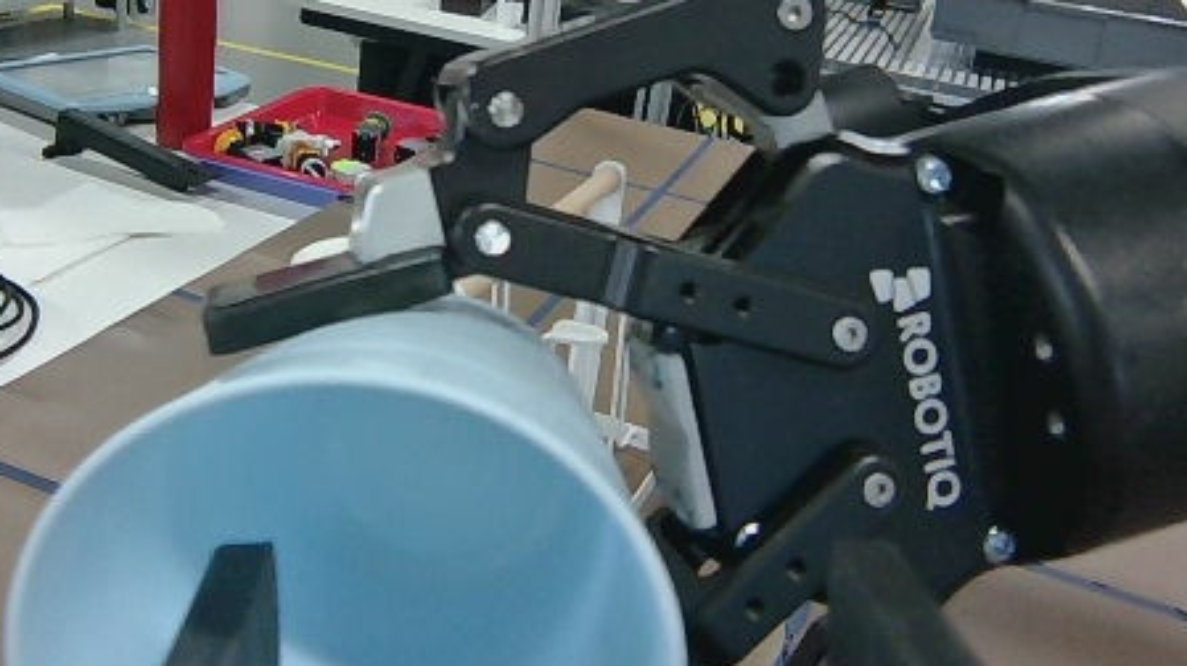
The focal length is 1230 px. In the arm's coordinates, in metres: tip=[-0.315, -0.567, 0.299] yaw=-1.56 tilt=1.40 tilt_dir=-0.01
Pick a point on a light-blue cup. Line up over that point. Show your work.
Light-blue cup: at (477, 595)
Spot straight below the gripper: below the picture
Error right in the picture ~ -0.010 m
Error up in the picture ~ 0.033 m
Picture right, in the arm's axes = (cos(yaw), sin(yaw)) = (cos(-1.56), sin(-1.56)) = (0.011, -1.000)
Picture up, in the arm's axes = (-sin(yaw), cos(yaw)) = (1.000, 0.011)
Move = error right * picture right + error up * picture up = -0.010 * (0.011, -1.000) + 0.033 * (1.000, 0.011) = (0.033, 0.010) m
Target = tip + move = (-0.315, -0.567) + (0.033, 0.010) = (-0.282, -0.557) m
Length of the move = sqrt(0.033**2 + 0.010**2) = 0.034 m
Lined up to begin with (within 0.02 m)? 0.034 >= 0.02, so no
